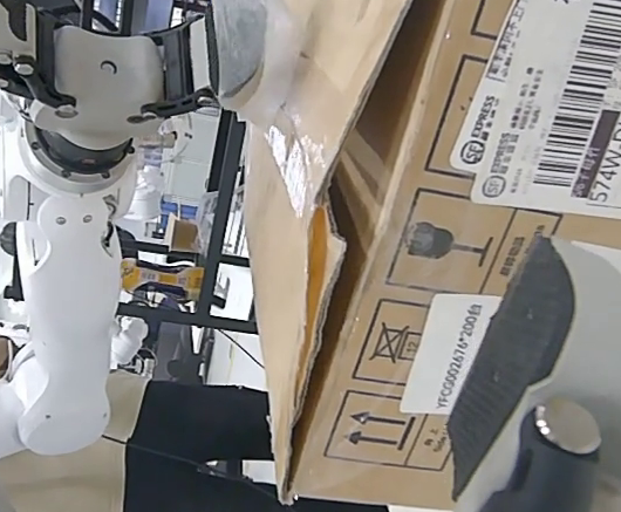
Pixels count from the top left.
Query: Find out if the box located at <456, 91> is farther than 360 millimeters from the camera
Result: no
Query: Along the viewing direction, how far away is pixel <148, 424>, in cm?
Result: 102.9 centimeters
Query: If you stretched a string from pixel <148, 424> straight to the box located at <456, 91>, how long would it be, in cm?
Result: 100.0 centimeters
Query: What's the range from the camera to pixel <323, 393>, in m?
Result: 0.202 meters
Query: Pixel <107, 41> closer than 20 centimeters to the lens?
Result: no
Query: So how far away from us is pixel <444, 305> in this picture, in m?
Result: 0.190 meters
